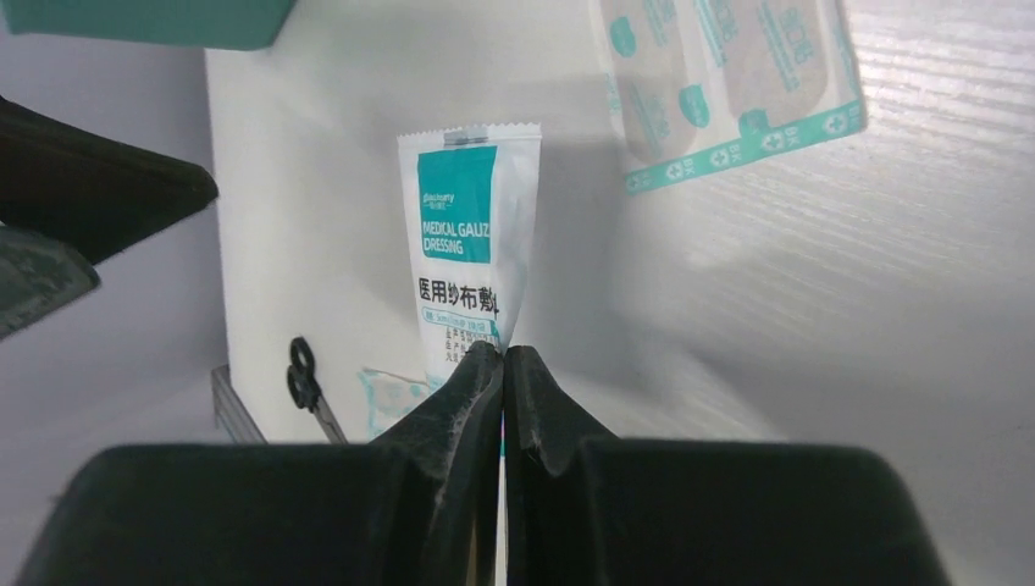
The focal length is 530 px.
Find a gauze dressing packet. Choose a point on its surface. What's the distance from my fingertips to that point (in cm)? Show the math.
Where the fingertips would meet: pixel (504, 355), depth ≈ 14.9 cm
Gauze dressing packet: pixel (731, 70), depth ≈ 13.2 cm
Forward = object depth - fingertip depth = 13.2 - 14.9 = -1.7 cm
Right of the fingertips ≈ 5.8 cm
Down from the fingertips ≈ -7.4 cm
Distance = √(forward² + right² + down²) = √((-1.7)² + 5.8² + (-7.4)²) = 9.6 cm
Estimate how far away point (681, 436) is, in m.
0.164
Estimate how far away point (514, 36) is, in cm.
18.4
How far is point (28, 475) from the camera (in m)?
0.536
